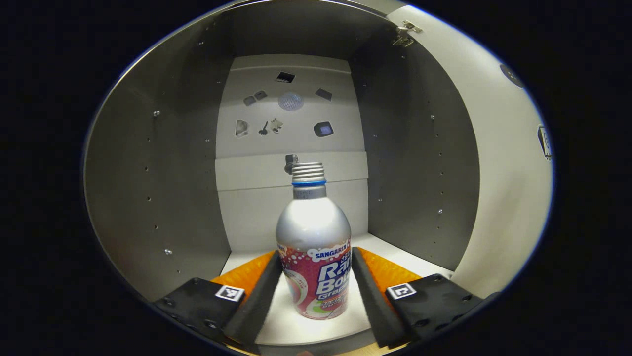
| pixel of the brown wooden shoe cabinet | Not visible. |
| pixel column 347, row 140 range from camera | 37.8cm. |
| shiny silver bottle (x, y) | column 313, row 247 |
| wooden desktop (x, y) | Not found. |
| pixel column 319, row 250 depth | 9.7cm. |
